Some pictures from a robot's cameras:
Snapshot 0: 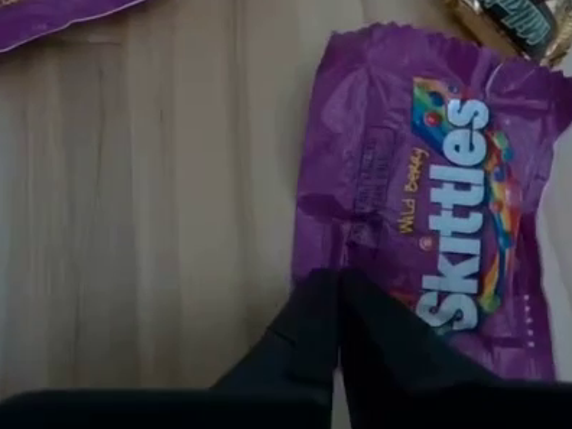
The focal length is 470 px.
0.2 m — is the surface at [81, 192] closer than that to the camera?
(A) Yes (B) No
(A) Yes
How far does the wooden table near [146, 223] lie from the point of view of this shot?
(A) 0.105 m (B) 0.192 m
(A) 0.105 m
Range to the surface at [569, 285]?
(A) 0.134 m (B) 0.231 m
(A) 0.134 m
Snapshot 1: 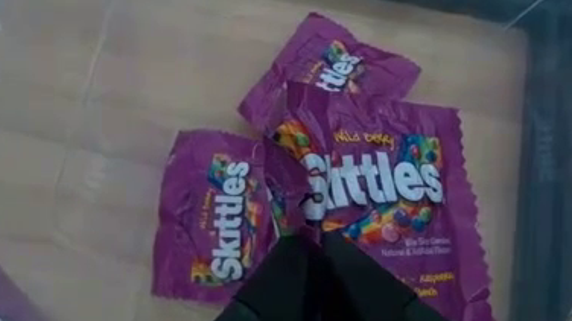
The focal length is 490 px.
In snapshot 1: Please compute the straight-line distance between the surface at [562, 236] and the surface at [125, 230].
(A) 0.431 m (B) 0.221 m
(B) 0.221 m
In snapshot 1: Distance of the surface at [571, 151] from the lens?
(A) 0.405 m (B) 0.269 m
(B) 0.269 m
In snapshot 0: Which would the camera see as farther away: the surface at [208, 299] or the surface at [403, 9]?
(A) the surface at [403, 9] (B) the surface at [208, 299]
(A) the surface at [403, 9]
